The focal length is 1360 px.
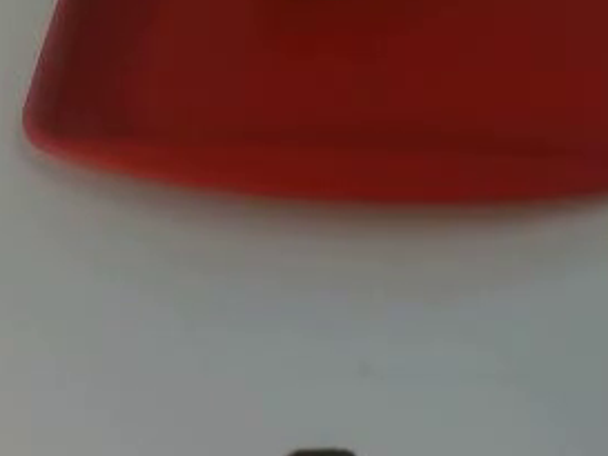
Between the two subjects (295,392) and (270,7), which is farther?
(270,7)

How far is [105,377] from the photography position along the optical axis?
1.522 ft

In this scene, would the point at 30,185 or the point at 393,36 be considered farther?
the point at 393,36

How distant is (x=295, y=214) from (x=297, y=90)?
6.0cm

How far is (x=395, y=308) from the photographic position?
47.3cm

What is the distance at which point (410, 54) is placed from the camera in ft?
1.784

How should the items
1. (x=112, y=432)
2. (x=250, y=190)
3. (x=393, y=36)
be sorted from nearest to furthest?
(x=112, y=432) < (x=250, y=190) < (x=393, y=36)

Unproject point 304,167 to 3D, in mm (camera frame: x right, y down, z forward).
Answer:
(0, -21, 484)

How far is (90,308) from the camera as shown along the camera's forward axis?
48.1cm

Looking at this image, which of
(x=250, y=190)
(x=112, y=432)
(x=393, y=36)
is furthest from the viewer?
(x=393, y=36)

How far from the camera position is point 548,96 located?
0.525 m

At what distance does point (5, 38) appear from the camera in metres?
0.566

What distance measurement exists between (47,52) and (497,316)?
0.207 meters

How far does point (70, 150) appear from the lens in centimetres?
50.5

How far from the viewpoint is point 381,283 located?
480mm

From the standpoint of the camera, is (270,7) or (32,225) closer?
(32,225)

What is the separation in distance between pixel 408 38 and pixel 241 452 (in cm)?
19.3

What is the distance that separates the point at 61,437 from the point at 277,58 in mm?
178

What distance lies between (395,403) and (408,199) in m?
0.074

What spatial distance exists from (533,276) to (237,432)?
11.7 cm

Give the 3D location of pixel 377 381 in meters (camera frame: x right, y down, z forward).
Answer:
(0.024, 0.051, 0.455)

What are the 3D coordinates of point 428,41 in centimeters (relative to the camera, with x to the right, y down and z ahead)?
(5.0, -7.6, 54.8)

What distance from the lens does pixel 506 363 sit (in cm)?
45.6
